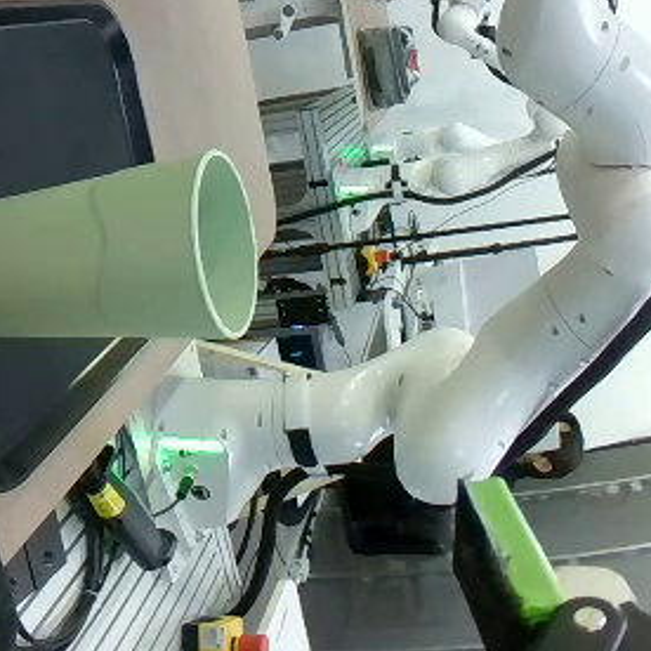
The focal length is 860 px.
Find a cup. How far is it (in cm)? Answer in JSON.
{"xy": [142, 253], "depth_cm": 35.0}
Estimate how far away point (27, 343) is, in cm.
49.5
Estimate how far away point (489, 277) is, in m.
2.64
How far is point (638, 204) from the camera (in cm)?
61.0
